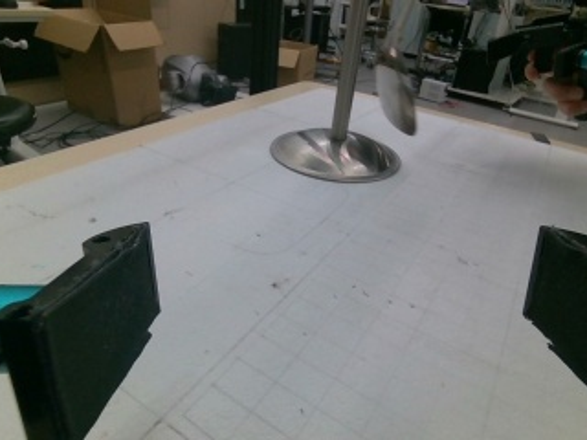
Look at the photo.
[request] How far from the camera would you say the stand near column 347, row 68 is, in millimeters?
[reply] 413
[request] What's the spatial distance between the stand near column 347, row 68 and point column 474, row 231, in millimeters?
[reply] 209
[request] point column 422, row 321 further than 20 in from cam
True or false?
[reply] False.
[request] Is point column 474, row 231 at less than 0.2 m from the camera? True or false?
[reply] False.
